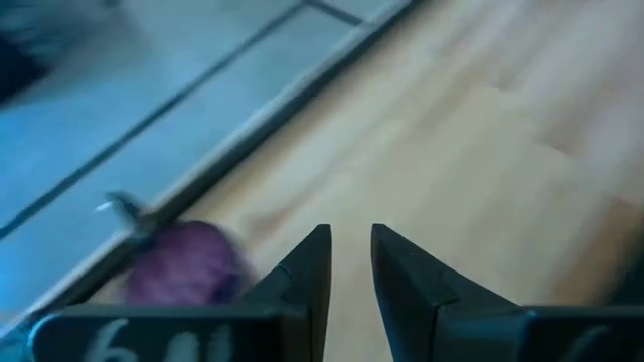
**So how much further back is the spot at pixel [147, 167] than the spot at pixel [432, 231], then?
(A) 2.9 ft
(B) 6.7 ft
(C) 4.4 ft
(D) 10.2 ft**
C

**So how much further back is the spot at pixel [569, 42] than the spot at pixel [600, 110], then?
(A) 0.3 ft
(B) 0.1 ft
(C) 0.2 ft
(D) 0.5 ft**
C

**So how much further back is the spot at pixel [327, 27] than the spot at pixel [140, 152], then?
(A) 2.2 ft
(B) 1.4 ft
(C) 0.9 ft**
C

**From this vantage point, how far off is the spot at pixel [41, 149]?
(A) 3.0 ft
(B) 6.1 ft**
B

